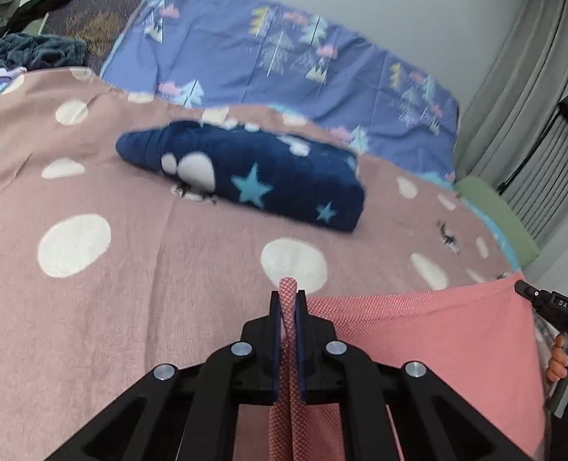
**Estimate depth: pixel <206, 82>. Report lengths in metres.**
Maybe 0.678m.

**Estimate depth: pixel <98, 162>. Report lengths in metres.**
Maybe 0.297m.

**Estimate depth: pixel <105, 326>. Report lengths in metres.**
Maybe 0.124m.

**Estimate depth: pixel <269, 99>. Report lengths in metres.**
Maybe 0.750m.

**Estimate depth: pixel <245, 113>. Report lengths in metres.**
Maybe 0.517m.

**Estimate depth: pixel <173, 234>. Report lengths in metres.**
Maybe 0.203m.

